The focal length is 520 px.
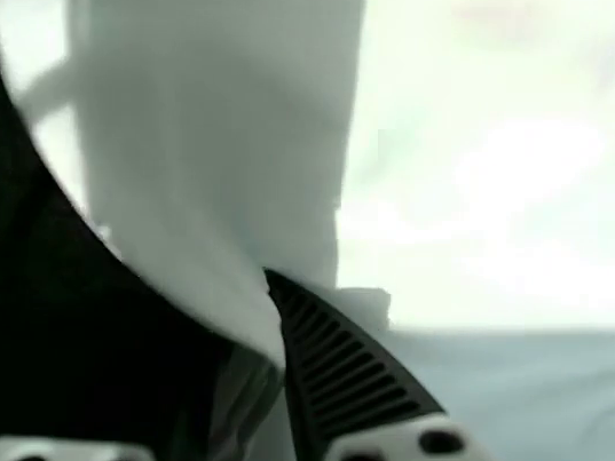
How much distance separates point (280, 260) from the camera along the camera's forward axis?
0.167 meters

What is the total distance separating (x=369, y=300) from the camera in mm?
175

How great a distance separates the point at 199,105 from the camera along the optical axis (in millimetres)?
140

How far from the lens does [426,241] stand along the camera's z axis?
0.172m

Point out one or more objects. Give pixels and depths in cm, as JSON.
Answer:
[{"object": "white shirt", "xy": [476, 175], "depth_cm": 16.7}]

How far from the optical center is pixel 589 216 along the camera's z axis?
175mm

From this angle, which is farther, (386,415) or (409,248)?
(409,248)

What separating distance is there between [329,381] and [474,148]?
88mm

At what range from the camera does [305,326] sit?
14.0cm

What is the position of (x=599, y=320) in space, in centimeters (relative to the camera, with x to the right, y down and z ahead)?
(10.5, 3.3, 18.9)

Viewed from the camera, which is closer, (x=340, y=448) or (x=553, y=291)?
(x=340, y=448)

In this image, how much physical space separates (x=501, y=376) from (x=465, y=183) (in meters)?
0.078

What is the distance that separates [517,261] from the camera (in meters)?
0.179

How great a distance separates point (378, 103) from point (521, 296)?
0.288 ft

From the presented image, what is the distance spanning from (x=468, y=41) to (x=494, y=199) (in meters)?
0.052

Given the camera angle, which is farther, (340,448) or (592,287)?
(592,287)

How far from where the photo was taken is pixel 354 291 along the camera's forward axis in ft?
0.569

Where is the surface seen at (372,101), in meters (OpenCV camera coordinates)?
(0.019, -0.038, 0.150)
